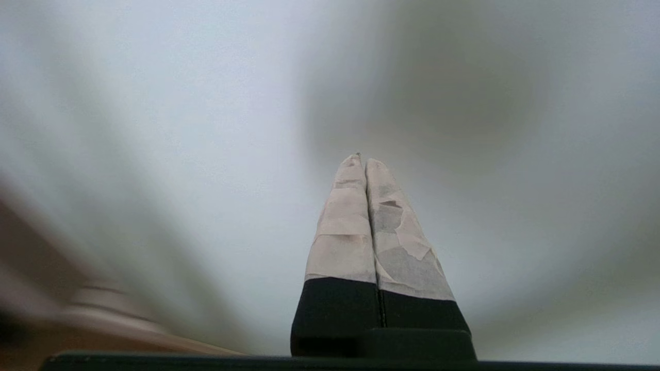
(1) Can you see whether the surface at [251, 256] or the surface at [392, 48] is farther from the camera?
Solution: The surface at [251, 256].
(2) The surface at [194, 265] closer than the surface at [205, 29]? (yes/no)
Solution: No.
(3) The surface at [407, 65]: less than 300 mm from camera? (yes/no)
Solution: Yes.
(4) Tell me how far into the scene the surface at [406, 147] sits, measured from the camera.
Solution: 235 mm.
(5) Checking: how far is the surface at [194, 265] from the surface at [251, 256]?
Solution: 102 mm.
(6) Depth reading at the surface at [73, 310]?
Solution: 760 mm.
